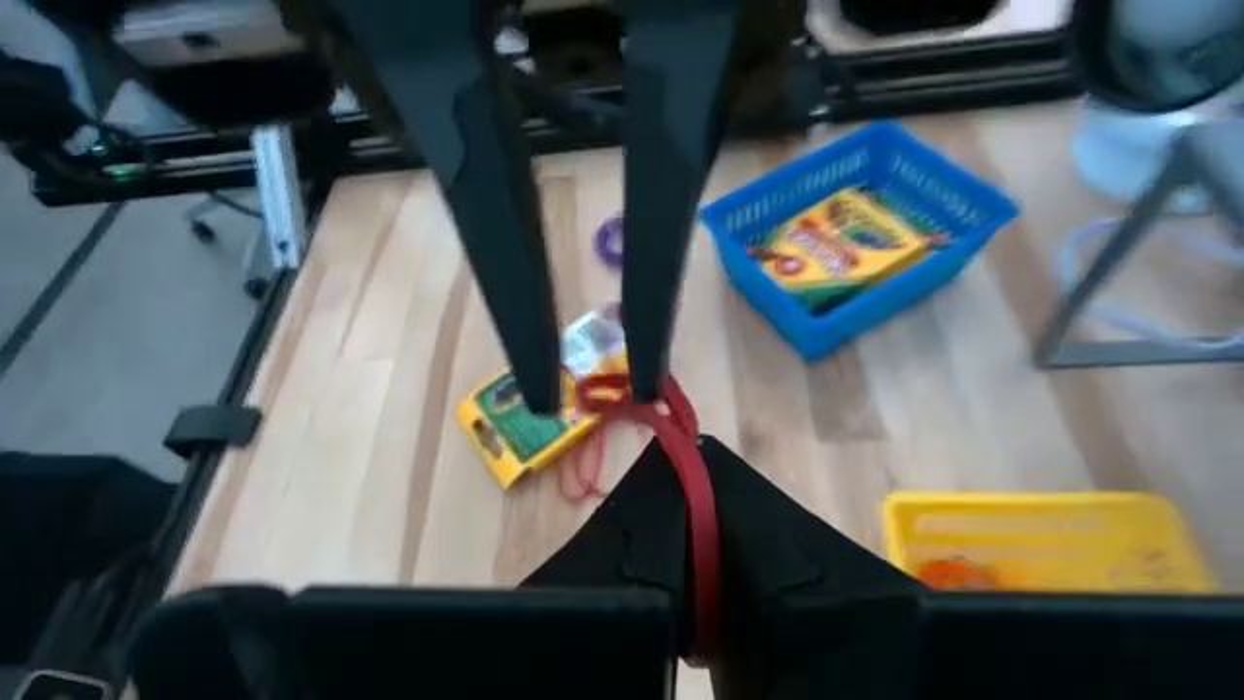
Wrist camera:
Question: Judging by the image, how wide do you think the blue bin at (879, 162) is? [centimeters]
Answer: Roughly 15.4 cm.

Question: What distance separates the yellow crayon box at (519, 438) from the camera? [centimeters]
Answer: Roughly 36.3 cm.

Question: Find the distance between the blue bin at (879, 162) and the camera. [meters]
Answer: Roughly 0.428 m.

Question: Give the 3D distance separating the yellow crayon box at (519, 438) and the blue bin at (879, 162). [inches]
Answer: Roughly 11.9 in.

